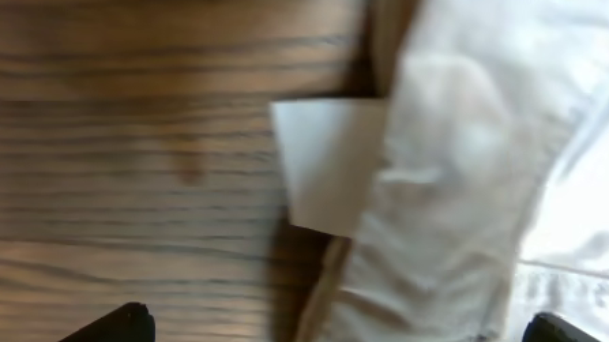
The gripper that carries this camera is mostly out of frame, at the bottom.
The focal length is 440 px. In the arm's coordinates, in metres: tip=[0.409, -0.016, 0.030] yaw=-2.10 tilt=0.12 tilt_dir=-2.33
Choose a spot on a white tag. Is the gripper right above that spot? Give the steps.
White tag: at (329, 164)
Going straight down, the gripper lands at: (324, 230)
Offset right in the picture ≈ 0.002 m
Offset up in the picture ≈ 0.021 m
Picture right, in the arm's axes = (cos(yaw), sin(yaw)) = (cos(-2.10), sin(-2.10)) = (-0.505, -0.863)
Picture up, in the arm's axes = (-sin(yaw), cos(yaw)) = (0.863, -0.505)
Move = offset right · picture right + offset up · picture up = 0.002 · (-0.505, -0.863) + 0.021 · (0.863, -0.505) = (0.017, -0.012) m
New position = tip + move = (0.409, -0.016) + (0.017, -0.012) = (0.426, -0.028) m
Distance to move = √(0.017² + (-0.012)²) = 0.021 m
Lined up (within 0.02 m)? 0.021 ≥ 0.02, so no
